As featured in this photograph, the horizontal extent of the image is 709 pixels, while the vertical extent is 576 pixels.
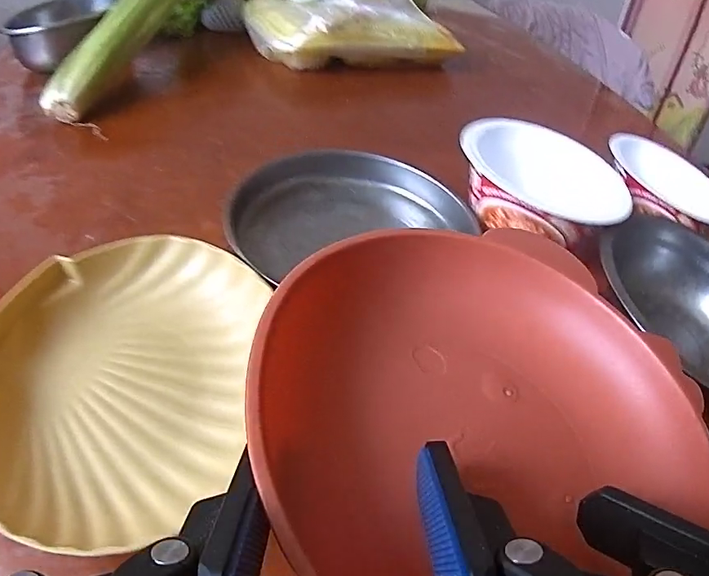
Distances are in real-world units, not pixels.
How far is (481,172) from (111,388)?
20.8cm

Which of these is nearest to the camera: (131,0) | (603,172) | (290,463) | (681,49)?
(290,463)

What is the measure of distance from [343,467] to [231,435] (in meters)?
0.075

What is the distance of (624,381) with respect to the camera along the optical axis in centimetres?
15.0

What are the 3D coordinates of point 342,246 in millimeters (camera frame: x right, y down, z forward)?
(-4, -13, 158)

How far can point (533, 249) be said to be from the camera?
0.178 meters

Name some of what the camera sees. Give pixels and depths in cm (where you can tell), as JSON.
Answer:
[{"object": "shallow steel dish", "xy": [339, 214], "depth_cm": 29.4}, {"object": "terracotta-red plastic plate", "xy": [437, 378], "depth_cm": 15.5}, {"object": "yellow shell-shaped plate", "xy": [95, 394], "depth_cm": 18.5}, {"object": "round wooden table", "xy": [111, 166], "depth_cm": 31.3}, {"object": "steel bowl", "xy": [698, 312], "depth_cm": 27.3}, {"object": "steel basin", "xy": [54, 19]}]

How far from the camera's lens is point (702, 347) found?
25.8 centimetres

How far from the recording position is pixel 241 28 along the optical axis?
0.525 metres

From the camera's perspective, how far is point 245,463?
0.342ft

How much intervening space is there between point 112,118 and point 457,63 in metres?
0.385

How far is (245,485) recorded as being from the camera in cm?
9.6

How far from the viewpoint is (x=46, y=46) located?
1.302ft

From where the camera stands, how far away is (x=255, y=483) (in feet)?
0.322

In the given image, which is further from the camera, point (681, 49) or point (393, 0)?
point (681, 49)

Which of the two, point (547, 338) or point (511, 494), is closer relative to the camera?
point (511, 494)

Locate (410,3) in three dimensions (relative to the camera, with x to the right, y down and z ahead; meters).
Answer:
(0.069, -0.351, 0.543)

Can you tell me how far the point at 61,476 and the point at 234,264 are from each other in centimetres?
11.7
